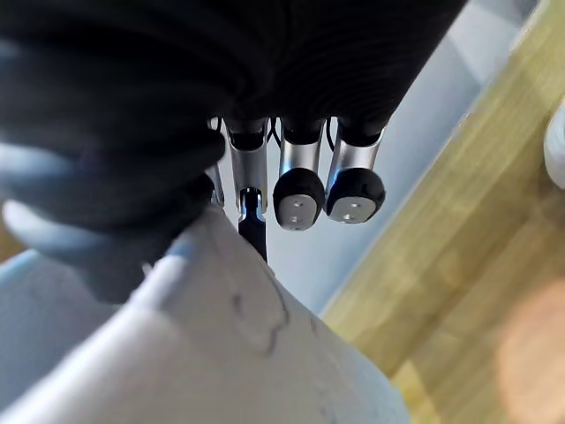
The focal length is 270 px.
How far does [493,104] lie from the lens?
18.9 cm

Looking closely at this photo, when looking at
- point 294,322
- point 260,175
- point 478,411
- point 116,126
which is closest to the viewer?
point 116,126

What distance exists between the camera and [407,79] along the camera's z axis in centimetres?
6.3

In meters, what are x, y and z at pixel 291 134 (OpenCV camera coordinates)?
(0.007, -0.035, 0.105)

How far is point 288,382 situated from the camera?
6.1cm

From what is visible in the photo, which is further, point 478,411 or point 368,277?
point 368,277

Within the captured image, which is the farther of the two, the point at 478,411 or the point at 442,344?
the point at 442,344

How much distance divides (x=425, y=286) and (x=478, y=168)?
0.10m

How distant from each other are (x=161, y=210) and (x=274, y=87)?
39 mm

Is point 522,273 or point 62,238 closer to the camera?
point 62,238

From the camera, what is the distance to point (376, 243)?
8.66 inches

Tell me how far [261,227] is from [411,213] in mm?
147

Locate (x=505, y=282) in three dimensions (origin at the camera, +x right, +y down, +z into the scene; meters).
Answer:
(0.155, 0.039, 0.178)

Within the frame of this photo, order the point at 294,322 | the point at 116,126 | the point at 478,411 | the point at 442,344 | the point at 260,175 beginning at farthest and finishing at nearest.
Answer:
the point at 442,344, the point at 478,411, the point at 260,175, the point at 294,322, the point at 116,126

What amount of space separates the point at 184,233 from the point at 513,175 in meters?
0.23

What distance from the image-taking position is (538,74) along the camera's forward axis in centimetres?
17.9

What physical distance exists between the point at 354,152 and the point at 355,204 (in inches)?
0.84

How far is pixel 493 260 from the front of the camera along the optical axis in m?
0.19

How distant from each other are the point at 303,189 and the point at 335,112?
4.3 cm

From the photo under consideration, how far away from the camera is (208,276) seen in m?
0.06

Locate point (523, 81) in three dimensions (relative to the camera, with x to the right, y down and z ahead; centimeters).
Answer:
(17.4, -9.9, 18.2)

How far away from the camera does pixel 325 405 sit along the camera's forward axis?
64mm

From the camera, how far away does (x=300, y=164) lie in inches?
4.67
